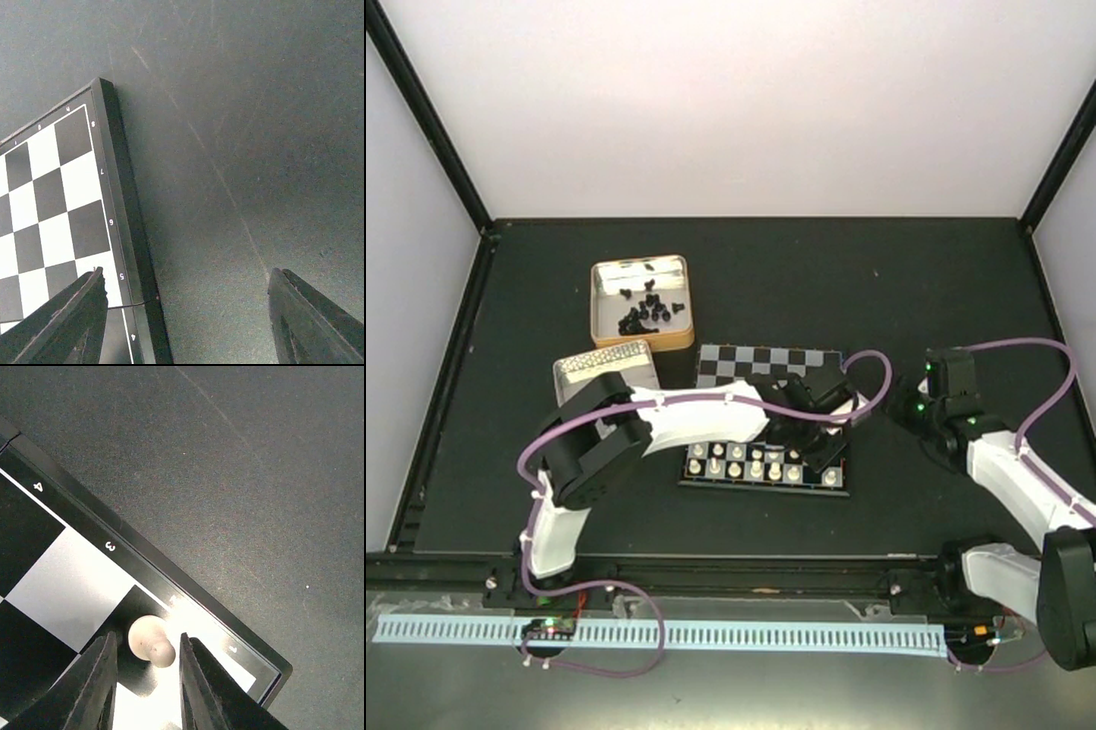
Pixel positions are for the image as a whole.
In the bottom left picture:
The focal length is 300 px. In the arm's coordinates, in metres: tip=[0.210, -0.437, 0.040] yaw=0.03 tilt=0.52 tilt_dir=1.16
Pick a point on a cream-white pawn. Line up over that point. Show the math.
Cream-white pawn: at (151, 639)
Spot straight below the gripper: (149, 652)
Offset right in the image ≈ 0.001 m
Offset up in the image ≈ 0.003 m
Image right, in the arm's axes = (cos(yaw), sin(yaw)) = (cos(0.03), sin(0.03)) = (1.000, 0.030)
Image up, in the arm's axes = (-sin(yaw), cos(yaw)) = (-0.030, 1.000)
Move = offset right · image right + offset up · image up = 0.001 · (1.000, 0.030) + 0.003 · (-0.030, 1.000) = (0.001, 0.003) m
Target = tip + move = (0.210, -0.437) + (0.001, 0.003) = (0.211, -0.434) m
Length of the move = √(0.001² + 0.003²) = 0.003 m
Already lined up (within 0.02 m)? 0.003 < 0.02, so yes
